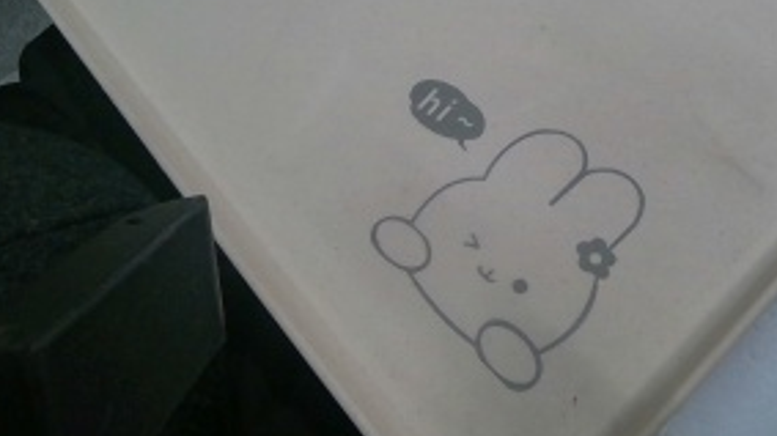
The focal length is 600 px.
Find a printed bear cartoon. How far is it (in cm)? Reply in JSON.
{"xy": [509, 239], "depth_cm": 18.1}
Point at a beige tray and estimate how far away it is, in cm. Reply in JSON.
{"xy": [495, 69], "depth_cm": 21.3}
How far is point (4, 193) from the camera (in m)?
0.209
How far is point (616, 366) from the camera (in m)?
0.159
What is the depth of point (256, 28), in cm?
23.9
